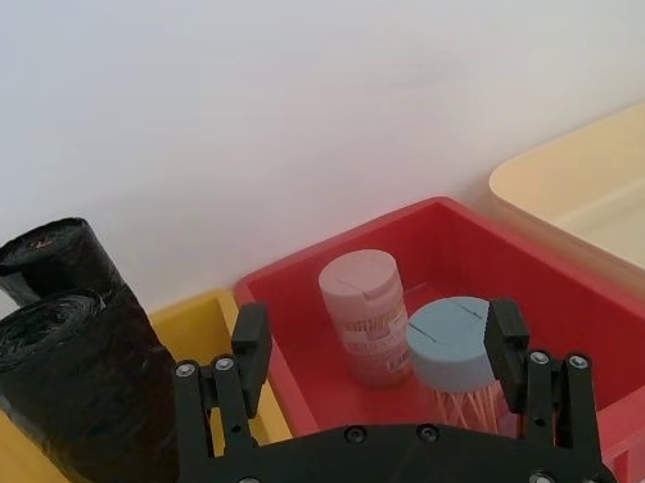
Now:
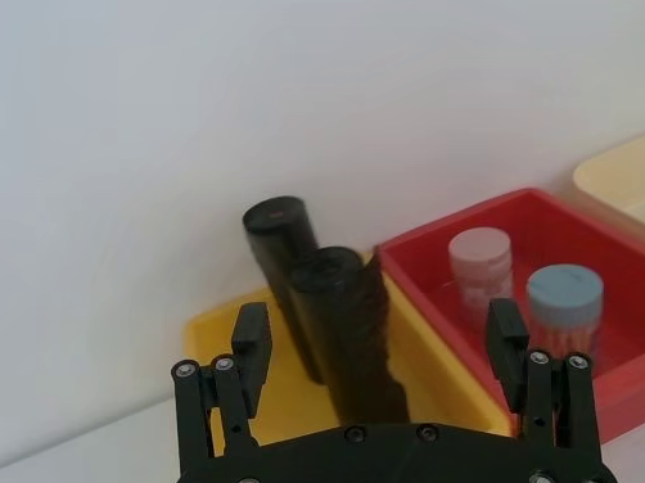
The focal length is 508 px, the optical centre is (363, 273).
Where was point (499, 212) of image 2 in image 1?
[395, 230]
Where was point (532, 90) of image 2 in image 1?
[427, 76]
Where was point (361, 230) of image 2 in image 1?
[208, 260]
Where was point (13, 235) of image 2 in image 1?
out of view
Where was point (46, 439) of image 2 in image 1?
out of view
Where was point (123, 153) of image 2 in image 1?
out of view
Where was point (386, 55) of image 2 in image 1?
[215, 24]
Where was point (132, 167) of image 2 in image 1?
out of view
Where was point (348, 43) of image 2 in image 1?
[155, 3]
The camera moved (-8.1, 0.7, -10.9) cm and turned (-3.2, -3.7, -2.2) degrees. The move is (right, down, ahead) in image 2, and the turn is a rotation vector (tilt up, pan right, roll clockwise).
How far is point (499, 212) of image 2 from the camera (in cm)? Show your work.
Same point in image 1: (395, 230)
Lens distortion: small
With the camera's turn undone = (395, 230) rotated by (3.2, 3.7, 2.2) degrees = (431, 203)
Parallax in x = 431 - 499 = -68 px
Pixels from centre = 431 - 363 = 68 px
Depth = (focal length × move right - pixels from centre × move ahead) / parallax = (508 × (-8.1) - 68 × (-10.9)) / (-68) = (-4114.8 - (-741.2)) / (-68) = -3373.6 / (-68) = 49.6 cm
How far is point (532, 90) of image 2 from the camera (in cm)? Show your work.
Same point in image 1: (427, 76)
Lens distortion: small
With the camera's turn undone = (427, 76) rotated by (3.2, 3.7, 2.2) degrees = (471, 44)
Parallax in x = 471 - 532 = -61 px
Pixels from centre = 471 - 363 = 108 px
Depth = (focal length × move right - pixels from centre × move ahead) / parallax = (508 × (-8.1) - 108 × (-10.9)) / (-61) = (-4114.8 - (-1177.2)) / (-61) = -2937.6 / (-61) = 48.2 cm
